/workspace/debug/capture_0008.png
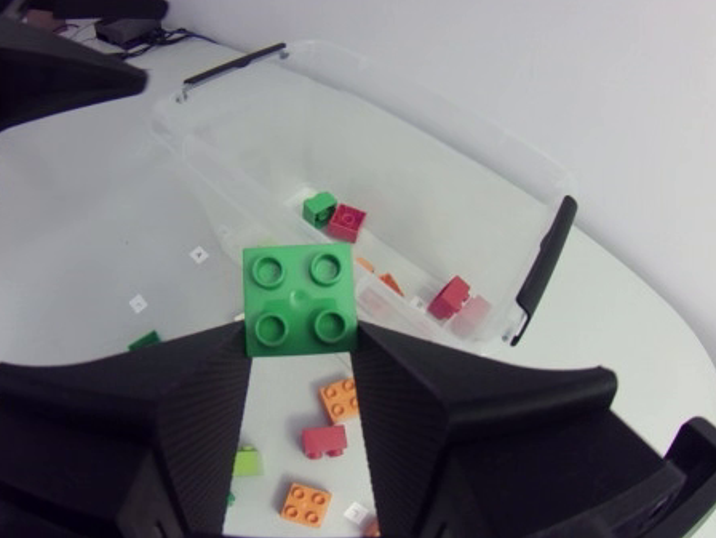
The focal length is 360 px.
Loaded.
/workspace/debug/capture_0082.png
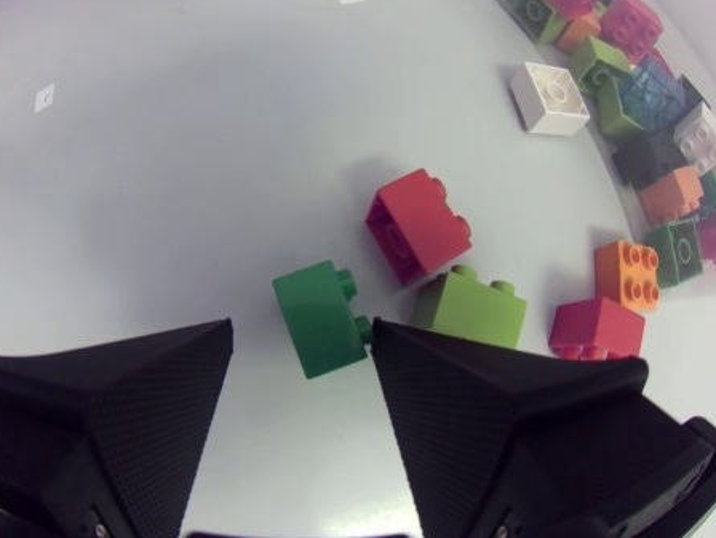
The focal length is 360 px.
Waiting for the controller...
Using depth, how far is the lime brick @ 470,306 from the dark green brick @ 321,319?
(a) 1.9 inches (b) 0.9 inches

a

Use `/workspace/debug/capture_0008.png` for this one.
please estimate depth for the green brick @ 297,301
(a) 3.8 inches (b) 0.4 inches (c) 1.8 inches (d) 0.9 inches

a

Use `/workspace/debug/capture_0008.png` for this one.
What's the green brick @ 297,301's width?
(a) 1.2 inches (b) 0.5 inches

a

